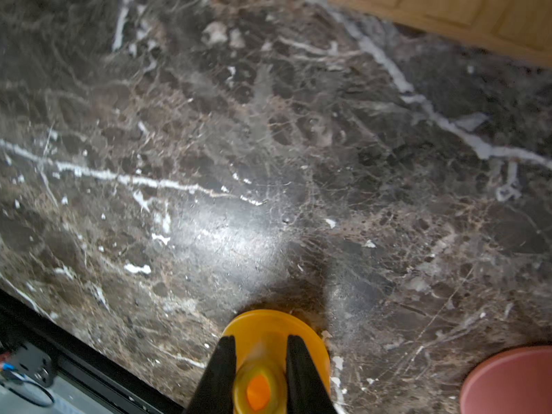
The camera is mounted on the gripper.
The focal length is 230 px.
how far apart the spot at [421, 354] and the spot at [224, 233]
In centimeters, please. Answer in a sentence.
The distance from the spot at [421, 354] to the spot at [224, 233] is 16.9 cm.
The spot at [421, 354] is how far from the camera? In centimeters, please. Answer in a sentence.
In this image, the depth of the spot at [421, 354] is roughly 17.7 cm.
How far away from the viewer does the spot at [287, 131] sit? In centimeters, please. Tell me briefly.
The depth of the spot at [287, 131] is 15.5 cm.
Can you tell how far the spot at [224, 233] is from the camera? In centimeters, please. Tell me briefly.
The spot at [224, 233] is at a depth of 18.3 cm.
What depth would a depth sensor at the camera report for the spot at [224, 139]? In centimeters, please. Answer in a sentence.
The distance from the camera to the spot at [224, 139] comes out to 16.4 cm.
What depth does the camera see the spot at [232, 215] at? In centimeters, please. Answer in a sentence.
The distance between the lens and the spot at [232, 215] is 17.8 cm.
